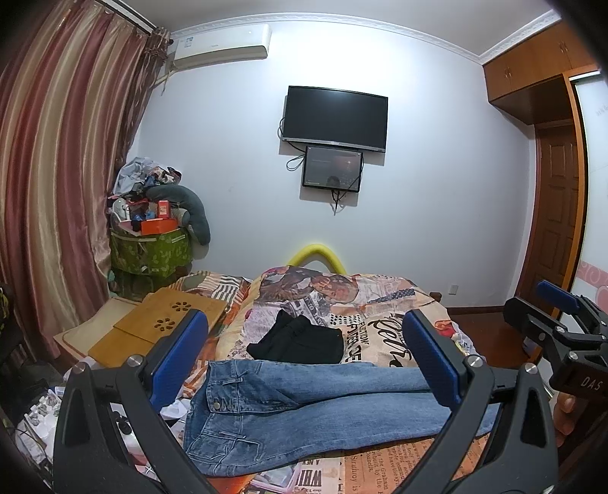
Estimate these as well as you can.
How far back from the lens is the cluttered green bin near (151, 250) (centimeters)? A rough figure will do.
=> 132 cm from the camera.
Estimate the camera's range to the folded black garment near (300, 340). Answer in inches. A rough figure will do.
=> Roughly 28 in.
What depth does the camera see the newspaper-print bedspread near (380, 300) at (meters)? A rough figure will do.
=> Estimated at 0.89 m.
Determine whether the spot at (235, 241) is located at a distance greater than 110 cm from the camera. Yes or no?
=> yes
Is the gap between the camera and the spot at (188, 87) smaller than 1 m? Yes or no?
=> no
